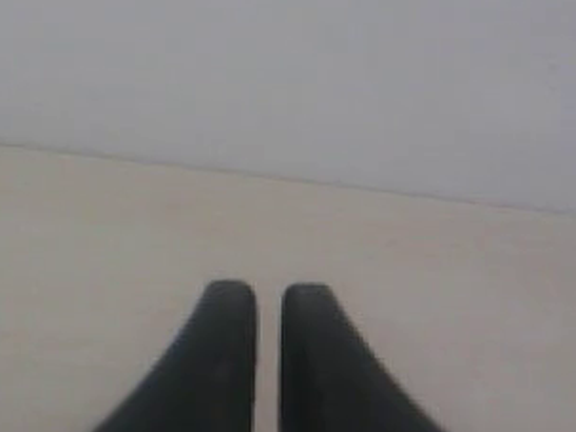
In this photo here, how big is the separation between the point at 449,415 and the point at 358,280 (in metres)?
0.12

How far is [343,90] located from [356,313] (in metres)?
0.17

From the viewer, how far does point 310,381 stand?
0.301 ft

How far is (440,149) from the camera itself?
0.66m

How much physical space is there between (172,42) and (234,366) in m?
0.54

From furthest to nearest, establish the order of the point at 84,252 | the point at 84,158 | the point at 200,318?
the point at 84,158 → the point at 84,252 → the point at 200,318

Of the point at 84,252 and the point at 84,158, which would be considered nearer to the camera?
the point at 84,252

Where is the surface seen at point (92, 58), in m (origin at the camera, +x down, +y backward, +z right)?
(-0.106, -0.620, -0.131)

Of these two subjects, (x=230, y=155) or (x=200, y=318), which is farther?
(x=230, y=155)

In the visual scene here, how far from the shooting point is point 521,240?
67.0 centimetres

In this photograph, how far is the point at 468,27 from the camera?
2.027 ft

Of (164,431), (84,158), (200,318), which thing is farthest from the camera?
(84,158)

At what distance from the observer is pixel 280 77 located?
0.63 metres

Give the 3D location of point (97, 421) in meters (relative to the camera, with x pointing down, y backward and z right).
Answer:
(0.094, -0.442, -0.087)

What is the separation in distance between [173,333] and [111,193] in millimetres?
161

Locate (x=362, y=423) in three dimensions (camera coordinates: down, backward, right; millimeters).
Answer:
(18, -84, 6)

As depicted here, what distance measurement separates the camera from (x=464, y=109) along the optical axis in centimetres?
64.9

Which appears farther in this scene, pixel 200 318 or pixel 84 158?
pixel 84 158

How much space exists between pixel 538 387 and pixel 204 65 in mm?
292

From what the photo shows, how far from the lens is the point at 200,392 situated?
0.09 meters

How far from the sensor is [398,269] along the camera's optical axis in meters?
0.61

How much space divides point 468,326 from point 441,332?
0.02 m

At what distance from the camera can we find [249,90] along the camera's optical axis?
63.5cm
